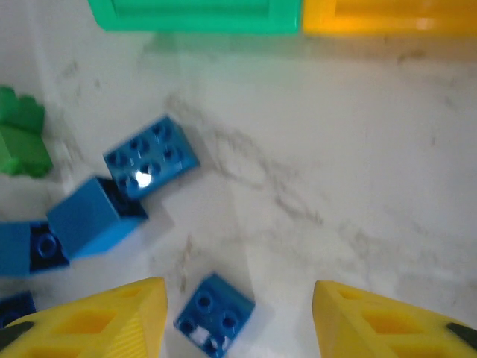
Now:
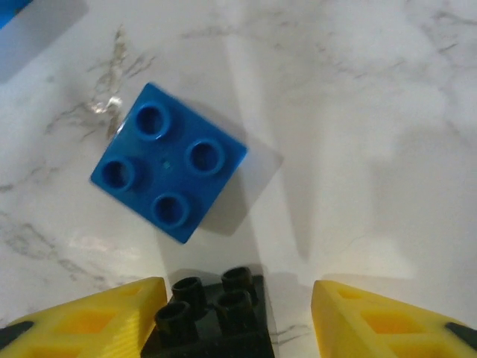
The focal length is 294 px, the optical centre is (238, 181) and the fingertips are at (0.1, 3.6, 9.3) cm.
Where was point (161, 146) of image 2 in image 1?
[209, 315]
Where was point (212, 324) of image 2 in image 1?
out of view
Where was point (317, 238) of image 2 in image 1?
out of view
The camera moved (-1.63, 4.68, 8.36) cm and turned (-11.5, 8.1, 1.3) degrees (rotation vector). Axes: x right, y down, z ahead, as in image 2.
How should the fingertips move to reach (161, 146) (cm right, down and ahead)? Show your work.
Same point in image 1: (209, 315)
Lens distortion: small
Without the rotation = (209, 315) rotated by (11.5, -8.1, -1.3) degrees = (172, 252)
Shift in y = 252 - 146 = 106 px
Pixels from centre = 252 - 181 = 71 px
Depth = (focal length * move down - pixels from centre * move ahead) / shift = (294 * 4.68 - 71 * 8.36) / 106 = (1375.92 - 593.56) / 106 = 782.36 / 106 = 7.4 cm
Right of the camera = (x - centre x) * depth / focal length = (161 - 238) * 7.4 / 294 = -1.9 cm
Down from the camera = (y - centre y) * depth / focal length = (146 - 181) * 7.4 / 294 = -0.9 cm
From the fingertips = (right, down, depth) - fingertips = (-1.9, -0.9, 7.4) - (0.1, 3.6, 9.3) = (-2.0, -4.5, -1.9) cm
Between the fingers? no
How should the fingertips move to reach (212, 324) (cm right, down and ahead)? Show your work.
Same point in image 1: out of view, so can't triangulate
Depth: about 8.3 cm
Right of the camera = (x - centre x) * depth / focal length = (212 - 238) * 8.3 / 294 = -0.7 cm
Down from the camera = (y - centre y) * depth / focal length = (324 - 181) * 8.3 / 294 = 4.0 cm
From the fingertips = (right, down, depth) - fingertips = (-0.7, 4.0, 8.3) - (0.1, 3.6, 9.3) = (-0.8, 0.4, -1.0) cm
Between the fingers? yes
